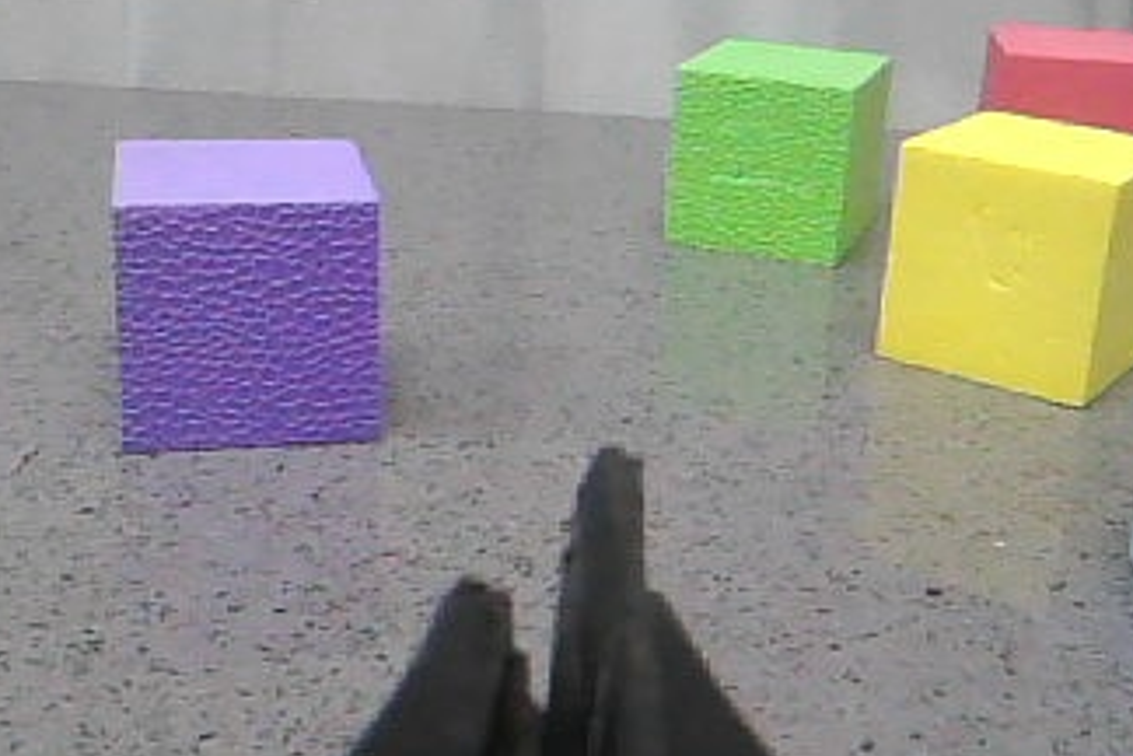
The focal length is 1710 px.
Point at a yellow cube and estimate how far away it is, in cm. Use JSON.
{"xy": [1033, 225], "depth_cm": 44.9}
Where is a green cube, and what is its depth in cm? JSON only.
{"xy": [774, 134], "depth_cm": 55.6}
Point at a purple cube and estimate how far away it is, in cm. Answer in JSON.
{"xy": [246, 239], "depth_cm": 38.9}
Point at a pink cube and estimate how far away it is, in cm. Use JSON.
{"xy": [1117, 82], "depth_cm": 60.6}
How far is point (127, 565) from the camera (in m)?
0.350
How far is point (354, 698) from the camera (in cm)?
30.8
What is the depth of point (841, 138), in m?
0.549
